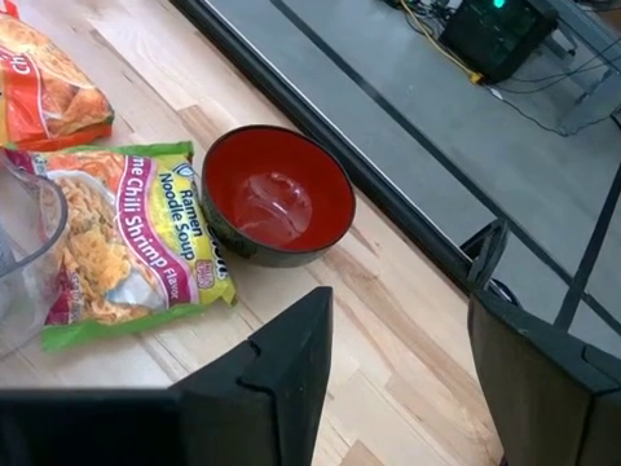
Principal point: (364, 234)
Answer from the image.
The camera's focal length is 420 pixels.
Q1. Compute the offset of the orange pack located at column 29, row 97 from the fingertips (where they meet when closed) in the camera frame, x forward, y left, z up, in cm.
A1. (18.4, 24.5, 11.5)

